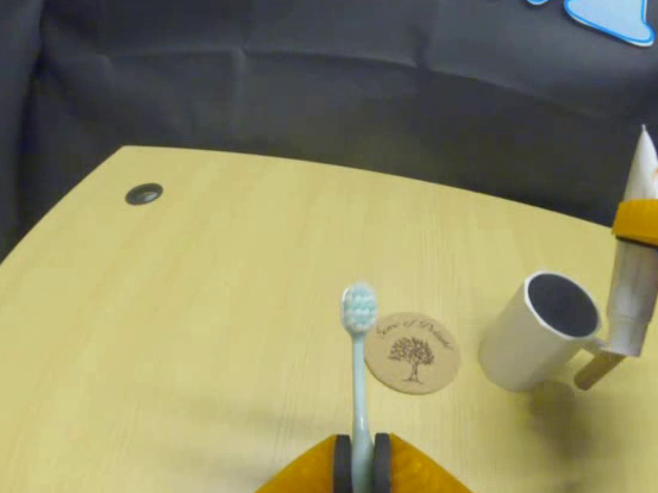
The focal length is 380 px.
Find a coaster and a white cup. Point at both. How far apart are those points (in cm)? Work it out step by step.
Coaster: at (413, 353), depth: about 37.8 cm
White cup: at (545, 326), depth: about 29.6 cm
Offset across the image: about 11.0 cm
Depth offset = 37.8 - 29.6 = 8.2 cm
Distance = sqrt(offset across the image^2 + depth offset^2) = sqrt(11.0^2 + 8.2^2) = 13.7 cm
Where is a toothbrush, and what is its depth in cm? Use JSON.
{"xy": [359, 303], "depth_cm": 15.7}
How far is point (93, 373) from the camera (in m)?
0.291
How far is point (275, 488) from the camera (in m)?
0.099
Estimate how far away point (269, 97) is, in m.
0.582
